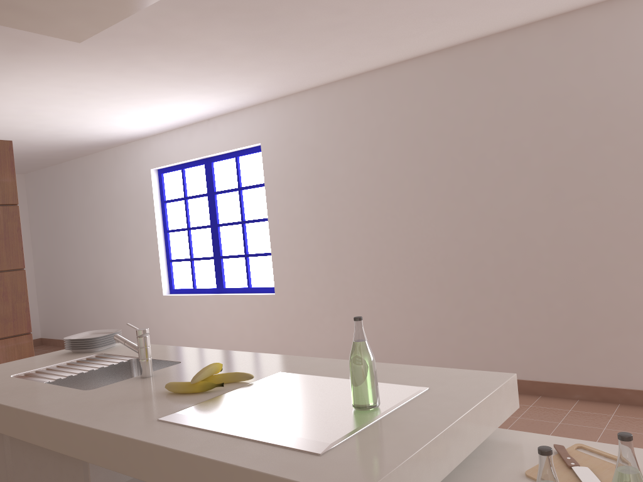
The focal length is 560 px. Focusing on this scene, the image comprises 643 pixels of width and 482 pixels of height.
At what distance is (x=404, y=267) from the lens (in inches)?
173

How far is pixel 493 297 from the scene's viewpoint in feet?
13.0

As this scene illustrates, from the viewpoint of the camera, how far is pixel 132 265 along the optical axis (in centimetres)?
662

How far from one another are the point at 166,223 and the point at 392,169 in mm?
3043

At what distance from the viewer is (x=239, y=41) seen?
138 inches

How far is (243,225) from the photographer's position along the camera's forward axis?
5580 mm

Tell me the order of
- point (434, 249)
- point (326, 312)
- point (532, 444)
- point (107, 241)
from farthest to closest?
point (107, 241)
point (326, 312)
point (434, 249)
point (532, 444)

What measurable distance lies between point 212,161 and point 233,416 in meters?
4.63

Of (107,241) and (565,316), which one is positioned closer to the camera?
(565,316)

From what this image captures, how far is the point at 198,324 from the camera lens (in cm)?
596

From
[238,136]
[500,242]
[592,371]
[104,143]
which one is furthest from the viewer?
[104,143]

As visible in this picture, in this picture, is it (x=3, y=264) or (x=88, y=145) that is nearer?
(x=3, y=264)

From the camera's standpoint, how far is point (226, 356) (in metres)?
2.21

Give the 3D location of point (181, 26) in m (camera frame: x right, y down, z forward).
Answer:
(-0.80, -1.22, 3.17)

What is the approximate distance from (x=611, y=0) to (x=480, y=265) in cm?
186

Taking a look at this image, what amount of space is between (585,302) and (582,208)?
24.1 inches

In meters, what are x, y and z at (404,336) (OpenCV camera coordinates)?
(0.66, 0.76, 4.43)

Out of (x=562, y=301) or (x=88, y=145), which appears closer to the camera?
(x=562, y=301)

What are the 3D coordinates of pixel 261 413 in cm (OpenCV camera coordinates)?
(-15, 45, 143)

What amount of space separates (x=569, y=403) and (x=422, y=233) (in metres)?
1.53

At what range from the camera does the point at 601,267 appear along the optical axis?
11.6ft

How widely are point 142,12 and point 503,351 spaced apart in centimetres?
316

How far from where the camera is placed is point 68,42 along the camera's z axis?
3.25 meters
